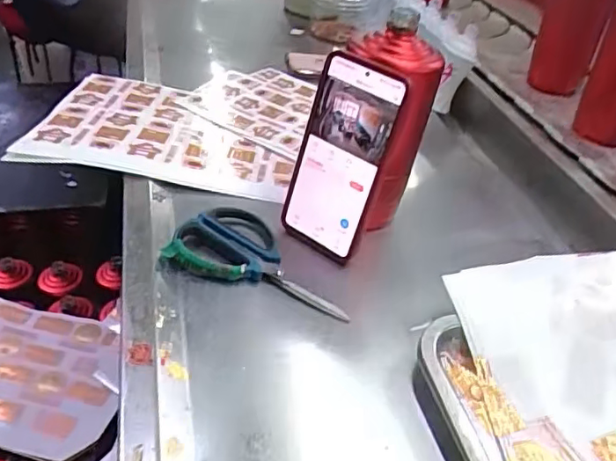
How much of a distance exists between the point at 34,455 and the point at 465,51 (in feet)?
2.61

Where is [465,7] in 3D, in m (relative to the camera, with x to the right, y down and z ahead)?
(0.353, -0.498, 1.291)

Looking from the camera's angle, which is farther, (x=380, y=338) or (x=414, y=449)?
(x=380, y=338)

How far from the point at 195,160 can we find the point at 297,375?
0.29 meters

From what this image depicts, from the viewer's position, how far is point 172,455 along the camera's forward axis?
34.7cm

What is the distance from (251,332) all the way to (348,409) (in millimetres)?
96

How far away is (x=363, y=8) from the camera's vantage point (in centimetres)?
108.0

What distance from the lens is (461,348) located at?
17.28 inches

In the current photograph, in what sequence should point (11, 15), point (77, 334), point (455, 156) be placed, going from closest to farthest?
point (455, 156), point (77, 334), point (11, 15)

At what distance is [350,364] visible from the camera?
1.394 ft

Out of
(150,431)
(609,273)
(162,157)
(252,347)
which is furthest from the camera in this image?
(162,157)

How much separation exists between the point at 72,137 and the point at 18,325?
45.0cm

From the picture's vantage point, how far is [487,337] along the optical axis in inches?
17.31

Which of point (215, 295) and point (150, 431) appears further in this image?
point (215, 295)

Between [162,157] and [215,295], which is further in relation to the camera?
[162,157]

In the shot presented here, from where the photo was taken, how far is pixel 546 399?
415mm

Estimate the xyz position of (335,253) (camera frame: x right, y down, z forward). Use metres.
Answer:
(0.025, 0.021, 0.518)

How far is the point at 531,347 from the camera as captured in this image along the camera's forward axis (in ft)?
1.45

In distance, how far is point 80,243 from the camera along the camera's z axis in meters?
1.15

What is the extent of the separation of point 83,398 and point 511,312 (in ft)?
2.06

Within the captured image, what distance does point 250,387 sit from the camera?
395mm

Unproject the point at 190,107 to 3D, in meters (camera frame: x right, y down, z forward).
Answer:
(-0.144, -0.150, 0.708)

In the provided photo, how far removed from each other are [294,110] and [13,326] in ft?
1.85
